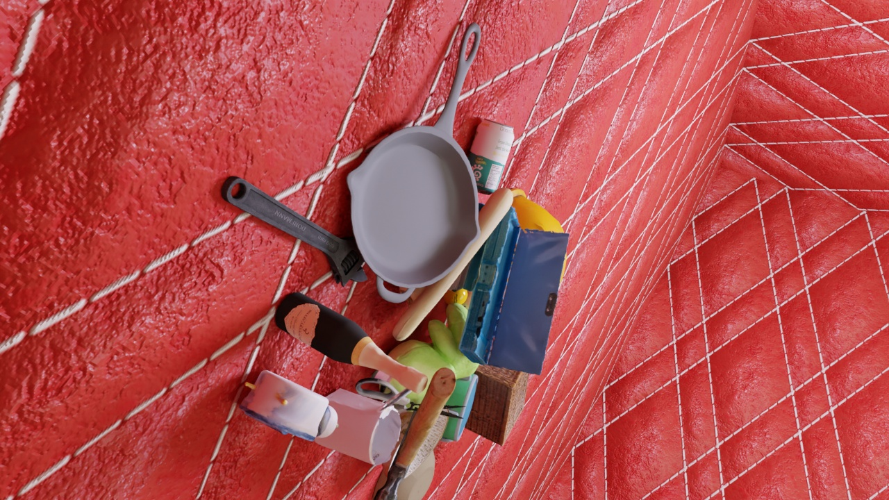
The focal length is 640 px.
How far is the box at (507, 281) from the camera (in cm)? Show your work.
Edges: (512, 207), (481, 364)
Actual size ~ 23.4 cm
Size in the image = sqrt((512 - 481)**2 + (364 - 207)**2) = 160 px
Depth = focal length * actual size / size in the image = 640 * 23.4 / 160 = 93.6 cm
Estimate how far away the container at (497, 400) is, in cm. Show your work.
Edges: (504, 368), (491, 440)
Actual size ~ 14.5 cm
Size in the image = sqrt((504 - 491)**2 + (440 - 368)**2) = 73 px
Depth = focal length * actual size / size in the image = 640 * 14.5 / 73 = 127.1 cm
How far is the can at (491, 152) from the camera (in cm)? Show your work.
Edges: (502, 124), (480, 191)
Actual size ~ 10.3 cm
Size in the image = sqrt((502 - 480)**2 + (191 - 124)**2) = 71 px
Depth = focal length * actual size / size in the image = 640 * 10.3 / 71 = 92.8 cm
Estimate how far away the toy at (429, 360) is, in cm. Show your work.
Edges: (389, 354), (468, 313)
Actual size ~ 13.6 cm
Size in the image = sqrt((468 - 389)**2 + (354 - 313)**2) = 89 px
Depth = focal length * actual size / size in the image = 640 * 13.6 / 89 = 97.8 cm
